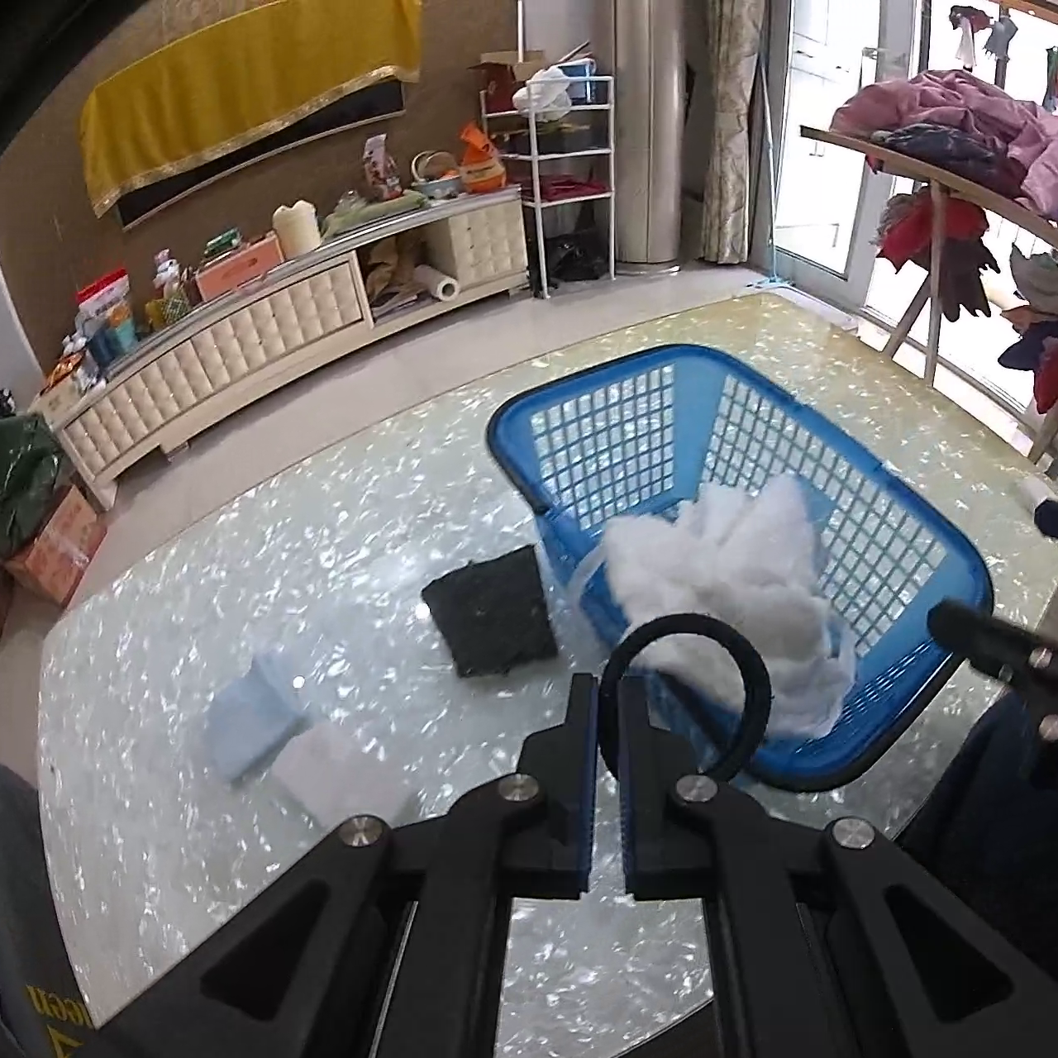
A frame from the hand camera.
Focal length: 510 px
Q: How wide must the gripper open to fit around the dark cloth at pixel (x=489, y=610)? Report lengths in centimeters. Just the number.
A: 7.6
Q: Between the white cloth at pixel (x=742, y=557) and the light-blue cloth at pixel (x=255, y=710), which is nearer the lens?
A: white cloth
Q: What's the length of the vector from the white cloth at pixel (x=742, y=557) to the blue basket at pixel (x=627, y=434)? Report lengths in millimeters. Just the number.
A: 144
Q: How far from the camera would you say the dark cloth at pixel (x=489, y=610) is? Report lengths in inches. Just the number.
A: 13.5
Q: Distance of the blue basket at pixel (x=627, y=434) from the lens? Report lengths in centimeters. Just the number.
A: 34.7
